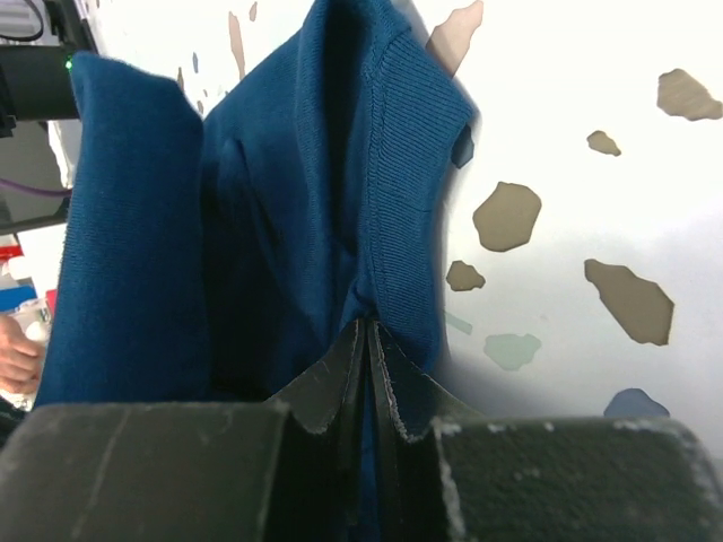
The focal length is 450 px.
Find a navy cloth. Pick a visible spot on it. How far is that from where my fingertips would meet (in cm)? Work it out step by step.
Where the fingertips would meet: pixel (366, 331), depth ≈ 14.9 cm
Navy cloth: pixel (232, 236), depth ≈ 17.4 cm
Forward = object depth - fingertip depth = 17.4 - 14.9 = 2.5 cm
Right of the fingertips ≈ -5.3 cm
Down from the fingertips ≈ -3.4 cm
Distance = √(forward² + right² + down²) = √(2.5² + (-5.3)² + (-3.4)²) = 6.8 cm
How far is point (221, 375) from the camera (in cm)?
17.9
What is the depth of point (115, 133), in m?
0.11
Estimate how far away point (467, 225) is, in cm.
10.9
